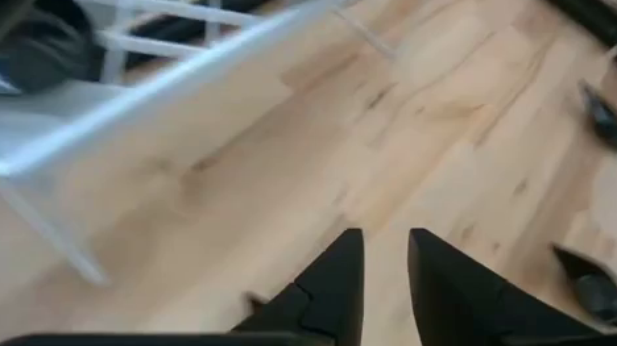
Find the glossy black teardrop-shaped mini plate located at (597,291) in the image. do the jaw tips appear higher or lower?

higher

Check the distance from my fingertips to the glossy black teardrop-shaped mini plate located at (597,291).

32.8cm

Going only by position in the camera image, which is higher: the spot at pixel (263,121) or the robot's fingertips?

the spot at pixel (263,121)

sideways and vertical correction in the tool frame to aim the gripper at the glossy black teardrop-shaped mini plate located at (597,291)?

right by 19.9cm / down by 15.8cm

